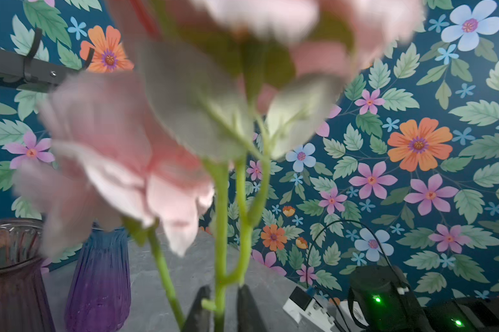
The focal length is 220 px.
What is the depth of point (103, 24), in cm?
43.5
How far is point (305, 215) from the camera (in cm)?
67.5
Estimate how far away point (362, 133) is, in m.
0.573
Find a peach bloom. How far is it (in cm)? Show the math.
Pixel: (420, 146)
Edge pixels: (419, 124), (421, 169)
Apparent size = √((421 − 419)² + (169 − 124)²) = 45 px
Real size ≈ 10.3 cm
Distance from the camera = focal length × real size ÷ apparent size = 220 × 10.3 ÷ 45 = 50.4 cm
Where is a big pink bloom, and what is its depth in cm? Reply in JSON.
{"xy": [431, 196], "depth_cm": 52.4}
